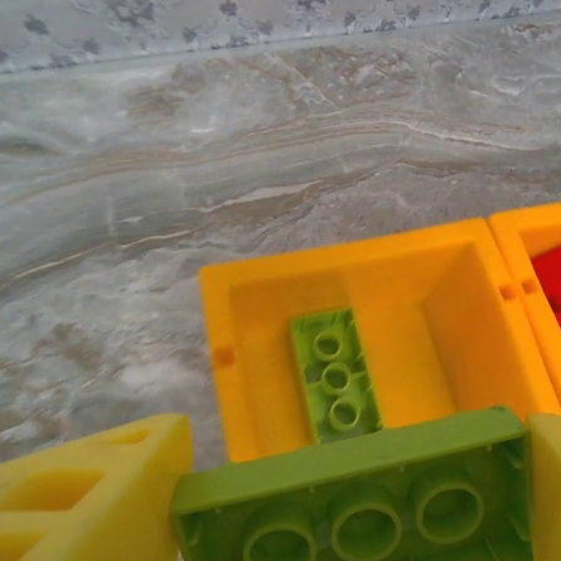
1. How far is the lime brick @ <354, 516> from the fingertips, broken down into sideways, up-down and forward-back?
Right by 0.0 inches, down by 0.2 inches and back by 0.4 inches.
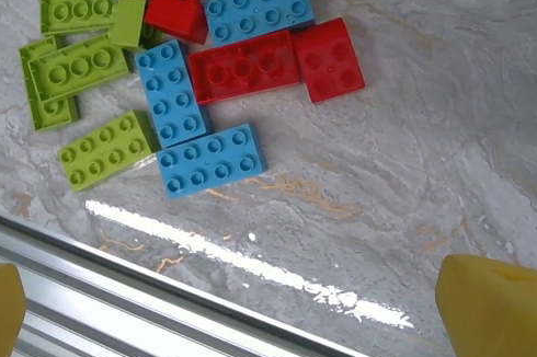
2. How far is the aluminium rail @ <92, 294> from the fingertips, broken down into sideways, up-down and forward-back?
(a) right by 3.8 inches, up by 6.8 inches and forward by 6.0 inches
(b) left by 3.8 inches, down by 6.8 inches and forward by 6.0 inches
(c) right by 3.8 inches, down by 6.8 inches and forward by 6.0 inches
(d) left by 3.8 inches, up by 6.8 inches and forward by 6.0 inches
(b)
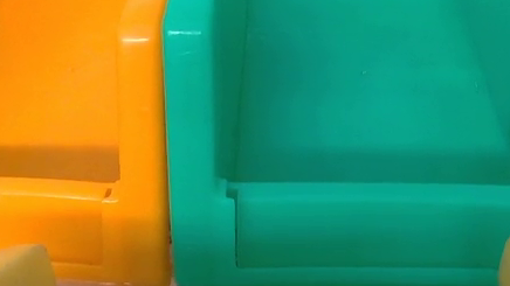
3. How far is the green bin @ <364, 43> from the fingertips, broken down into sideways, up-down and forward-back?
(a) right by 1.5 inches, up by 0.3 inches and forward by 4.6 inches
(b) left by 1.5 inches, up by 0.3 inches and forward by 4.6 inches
(a)
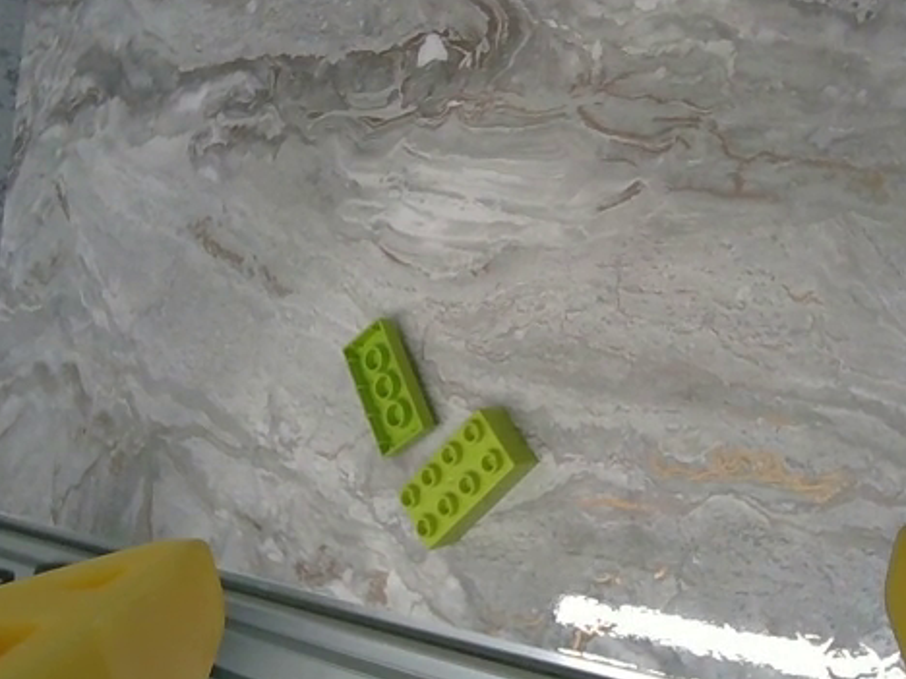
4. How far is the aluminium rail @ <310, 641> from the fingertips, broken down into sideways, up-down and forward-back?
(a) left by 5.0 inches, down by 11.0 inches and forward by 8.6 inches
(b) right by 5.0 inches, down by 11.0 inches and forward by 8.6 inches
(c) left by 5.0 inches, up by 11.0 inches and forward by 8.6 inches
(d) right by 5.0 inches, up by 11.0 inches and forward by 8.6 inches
(a)
